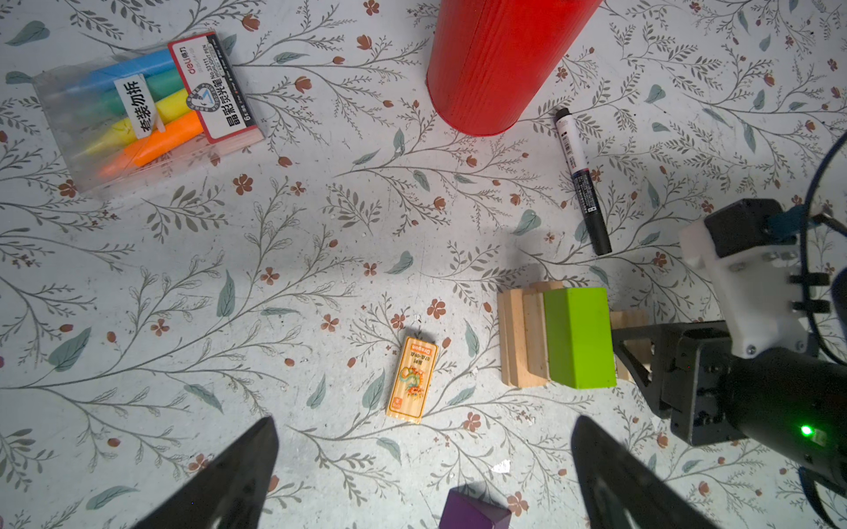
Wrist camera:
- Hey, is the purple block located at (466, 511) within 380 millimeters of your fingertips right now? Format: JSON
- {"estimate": true}
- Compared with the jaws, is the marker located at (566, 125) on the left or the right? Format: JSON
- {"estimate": "right"}
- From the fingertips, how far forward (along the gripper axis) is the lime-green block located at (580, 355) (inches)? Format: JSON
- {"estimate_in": 3.3}
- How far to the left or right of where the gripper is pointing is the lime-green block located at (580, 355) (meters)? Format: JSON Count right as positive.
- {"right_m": 0.102}
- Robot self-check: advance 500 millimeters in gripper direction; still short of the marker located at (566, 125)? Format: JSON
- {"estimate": false}
